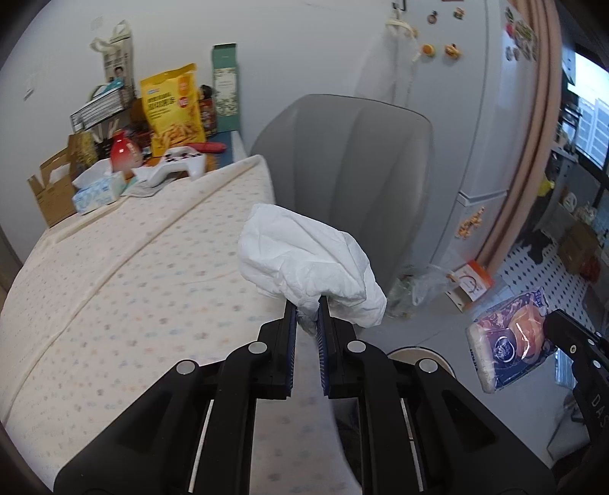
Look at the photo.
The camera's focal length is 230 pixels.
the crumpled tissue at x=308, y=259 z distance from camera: 119 millimeters.
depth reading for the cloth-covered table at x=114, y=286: 247 millimeters.
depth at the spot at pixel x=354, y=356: 72 millimeters.
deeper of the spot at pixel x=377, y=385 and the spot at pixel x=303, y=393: The spot at pixel x=303, y=393.
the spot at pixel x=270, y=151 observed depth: 578 millimeters.
